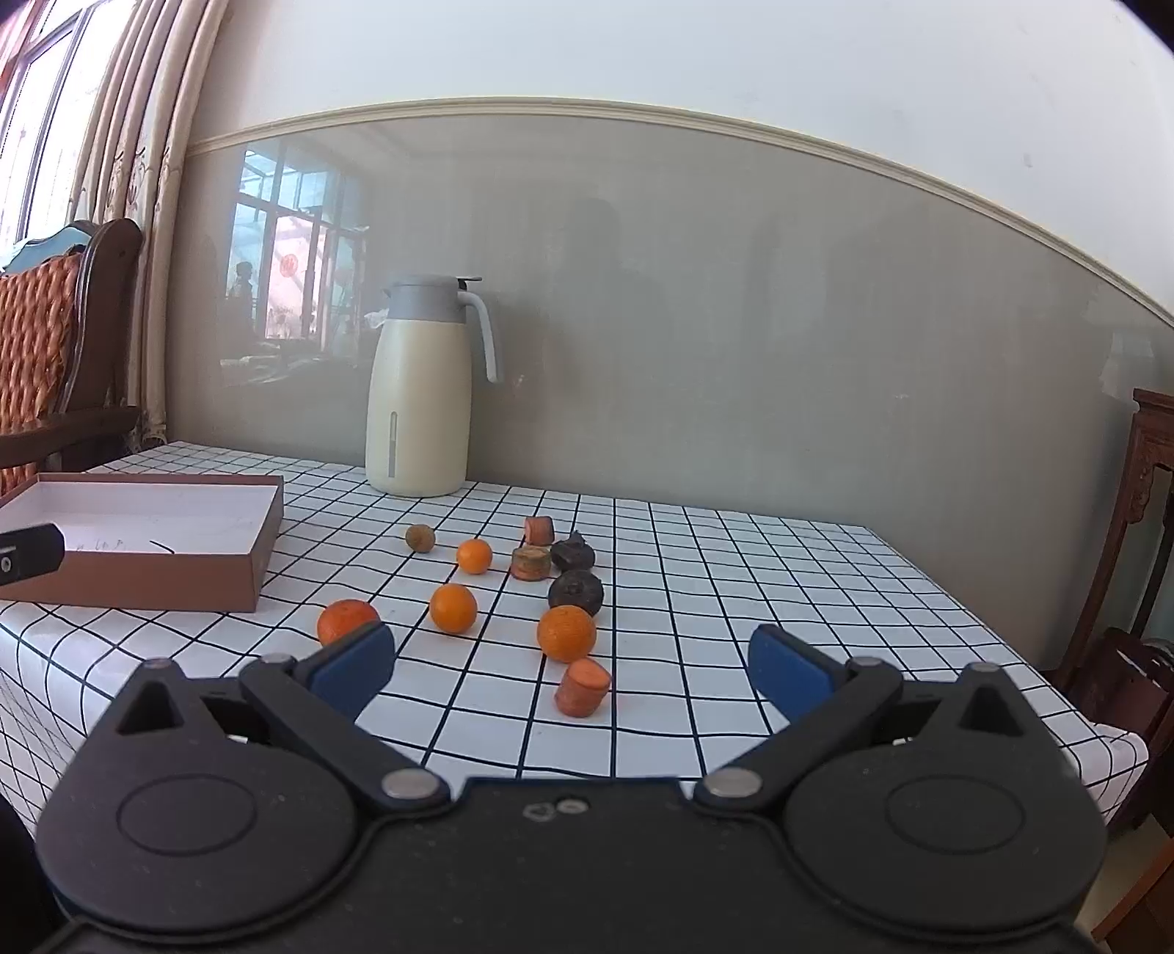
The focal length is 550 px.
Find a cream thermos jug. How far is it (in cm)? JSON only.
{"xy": [422, 382], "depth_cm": 62.2}
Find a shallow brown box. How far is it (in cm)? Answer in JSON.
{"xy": [148, 541], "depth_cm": 41.0}
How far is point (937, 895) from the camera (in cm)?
3.3
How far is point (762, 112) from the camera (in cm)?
63.2
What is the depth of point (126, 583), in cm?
30.0
